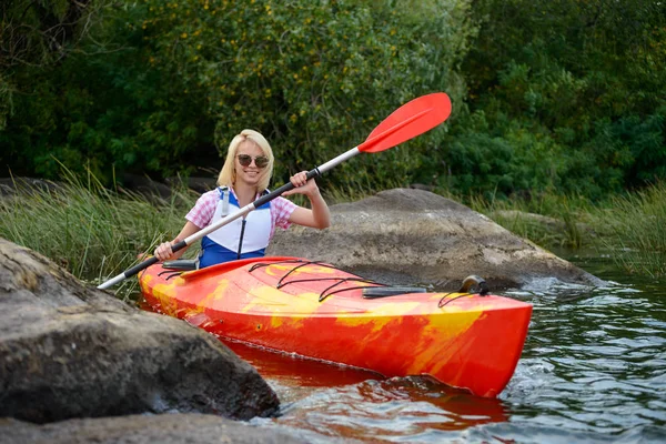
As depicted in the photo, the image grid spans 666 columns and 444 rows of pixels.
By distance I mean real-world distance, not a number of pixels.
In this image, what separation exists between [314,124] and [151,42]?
12.5ft

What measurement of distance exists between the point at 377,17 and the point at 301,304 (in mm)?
8646

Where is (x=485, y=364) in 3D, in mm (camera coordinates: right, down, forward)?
(575, 538, 3473)

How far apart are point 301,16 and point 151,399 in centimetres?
872

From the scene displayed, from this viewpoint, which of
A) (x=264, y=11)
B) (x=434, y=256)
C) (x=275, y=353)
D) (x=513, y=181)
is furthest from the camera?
(x=513, y=181)

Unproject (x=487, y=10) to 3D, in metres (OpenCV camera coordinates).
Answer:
(3.06, -4.18, 18.20)

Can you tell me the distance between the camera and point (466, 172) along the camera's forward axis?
15086 millimetres

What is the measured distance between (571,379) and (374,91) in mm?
7881

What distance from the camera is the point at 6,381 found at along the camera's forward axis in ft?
8.22

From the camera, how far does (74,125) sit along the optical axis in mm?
13773

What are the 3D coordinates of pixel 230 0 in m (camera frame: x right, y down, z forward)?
(-1.26, -2.71, 11.26)

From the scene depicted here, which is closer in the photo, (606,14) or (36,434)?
(36,434)

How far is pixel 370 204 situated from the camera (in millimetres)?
7398

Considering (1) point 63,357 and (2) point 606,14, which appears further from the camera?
(2) point 606,14

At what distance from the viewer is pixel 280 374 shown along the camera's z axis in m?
3.98

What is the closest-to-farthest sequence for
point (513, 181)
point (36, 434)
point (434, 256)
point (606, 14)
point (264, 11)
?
point (36, 434) → point (434, 256) → point (264, 11) → point (513, 181) → point (606, 14)

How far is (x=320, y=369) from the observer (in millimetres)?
4078

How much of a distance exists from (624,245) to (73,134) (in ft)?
28.2

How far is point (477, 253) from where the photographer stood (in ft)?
22.5

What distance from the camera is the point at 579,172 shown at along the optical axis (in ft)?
55.2

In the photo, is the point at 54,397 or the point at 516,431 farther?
the point at 516,431

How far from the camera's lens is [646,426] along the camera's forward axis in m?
3.13

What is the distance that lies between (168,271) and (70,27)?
7949mm
